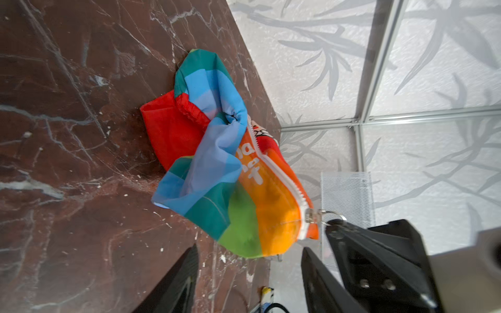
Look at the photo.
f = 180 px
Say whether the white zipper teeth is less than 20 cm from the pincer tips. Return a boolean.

True

